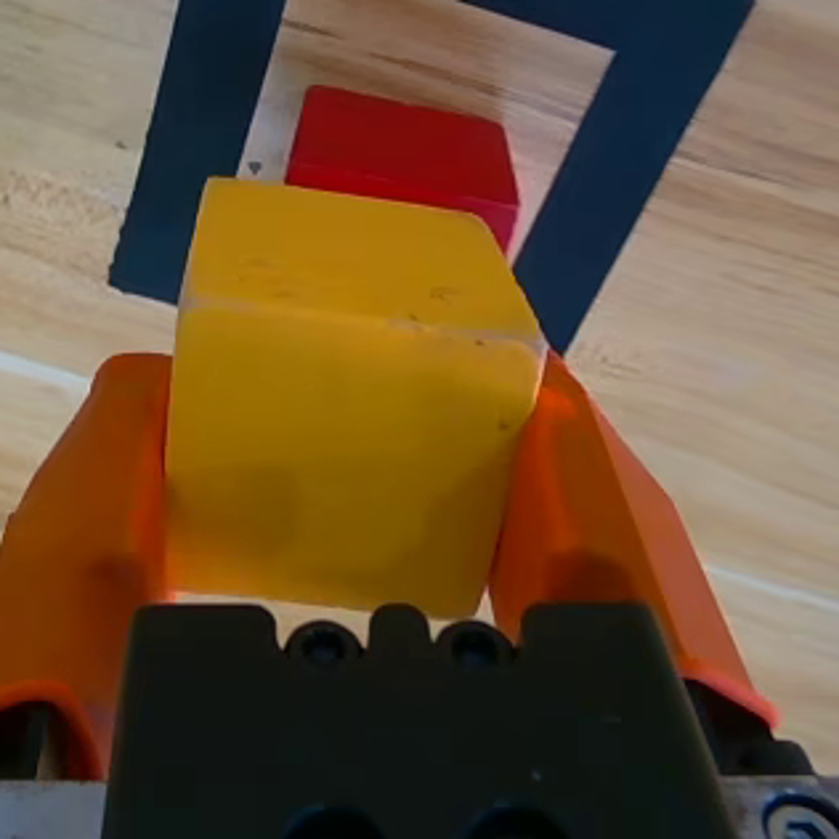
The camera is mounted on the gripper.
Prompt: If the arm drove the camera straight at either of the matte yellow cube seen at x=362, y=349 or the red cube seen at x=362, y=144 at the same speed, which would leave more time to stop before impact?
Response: the red cube

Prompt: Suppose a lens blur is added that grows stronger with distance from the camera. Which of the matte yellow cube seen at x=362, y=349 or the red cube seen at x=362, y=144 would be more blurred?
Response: the red cube

